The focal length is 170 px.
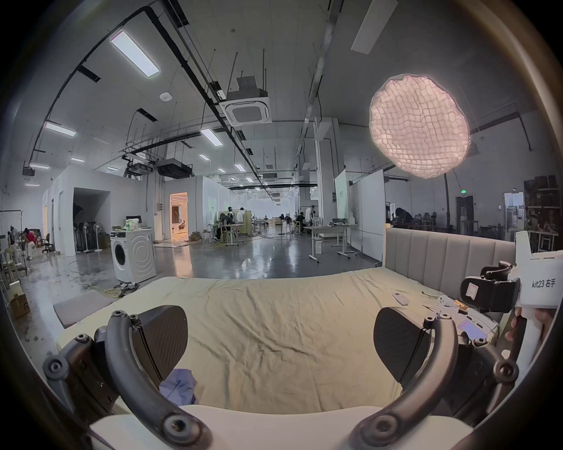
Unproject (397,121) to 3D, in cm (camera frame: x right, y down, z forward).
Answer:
(87.5, -79.1, 90.4)

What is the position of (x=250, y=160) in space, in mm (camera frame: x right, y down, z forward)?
(-1509, -3169, 7686)

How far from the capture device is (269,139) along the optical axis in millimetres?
7485

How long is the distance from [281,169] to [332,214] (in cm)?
361.5

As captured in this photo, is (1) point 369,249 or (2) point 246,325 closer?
(2) point 246,325

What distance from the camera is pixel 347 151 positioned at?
6.733 m

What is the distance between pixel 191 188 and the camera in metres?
6.611

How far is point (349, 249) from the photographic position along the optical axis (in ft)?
13.943

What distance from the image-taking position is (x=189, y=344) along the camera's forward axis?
0.468 metres

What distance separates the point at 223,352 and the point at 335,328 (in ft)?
1.507

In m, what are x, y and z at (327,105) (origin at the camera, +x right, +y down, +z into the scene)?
(1.703, -4.493, 5.045)

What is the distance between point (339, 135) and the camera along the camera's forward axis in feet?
19.938

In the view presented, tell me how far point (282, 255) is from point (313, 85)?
14.969ft

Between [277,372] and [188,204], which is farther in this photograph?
[188,204]

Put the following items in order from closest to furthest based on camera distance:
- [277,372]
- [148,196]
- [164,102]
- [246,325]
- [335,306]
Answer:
[277,372], [246,325], [335,306], [164,102], [148,196]

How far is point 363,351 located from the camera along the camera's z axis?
432 mm

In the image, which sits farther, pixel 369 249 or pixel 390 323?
pixel 369 249

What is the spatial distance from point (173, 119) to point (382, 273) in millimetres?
7676

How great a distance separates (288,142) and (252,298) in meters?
8.080

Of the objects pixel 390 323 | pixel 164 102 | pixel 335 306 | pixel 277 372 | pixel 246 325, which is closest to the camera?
pixel 390 323

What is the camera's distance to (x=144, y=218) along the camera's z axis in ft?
18.865

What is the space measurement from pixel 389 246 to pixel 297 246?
13.026ft

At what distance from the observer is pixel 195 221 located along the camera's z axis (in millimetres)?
6617
